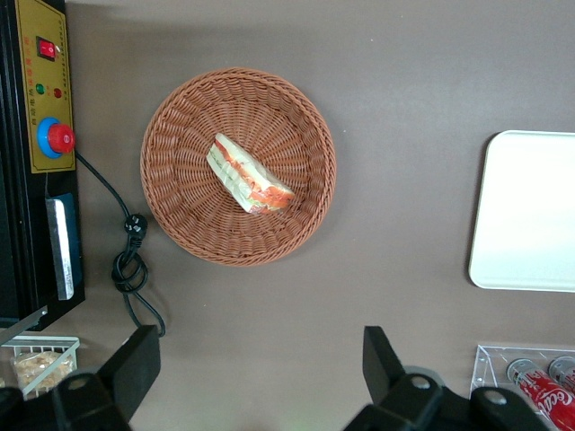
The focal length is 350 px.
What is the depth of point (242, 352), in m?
0.63
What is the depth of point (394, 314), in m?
0.62
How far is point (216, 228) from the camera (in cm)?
57.4
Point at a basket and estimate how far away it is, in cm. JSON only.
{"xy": [250, 105], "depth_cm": 53.7}
